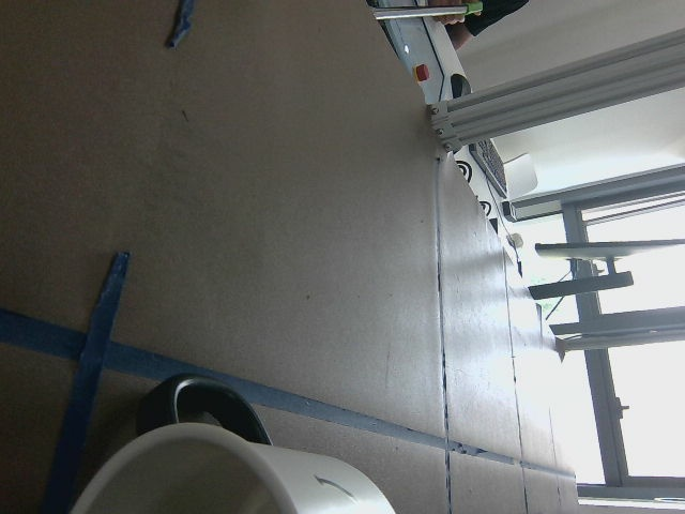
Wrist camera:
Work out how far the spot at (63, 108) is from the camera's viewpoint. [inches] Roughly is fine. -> 7 in from the camera.
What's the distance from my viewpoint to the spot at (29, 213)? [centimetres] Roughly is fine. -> Depth: 17 cm.
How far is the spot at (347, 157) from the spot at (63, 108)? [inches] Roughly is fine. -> 9 in or so.
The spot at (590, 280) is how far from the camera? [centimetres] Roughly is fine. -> Approximately 131 cm.
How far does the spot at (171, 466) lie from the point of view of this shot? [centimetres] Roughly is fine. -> Around 17 cm.
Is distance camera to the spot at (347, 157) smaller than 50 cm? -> Yes
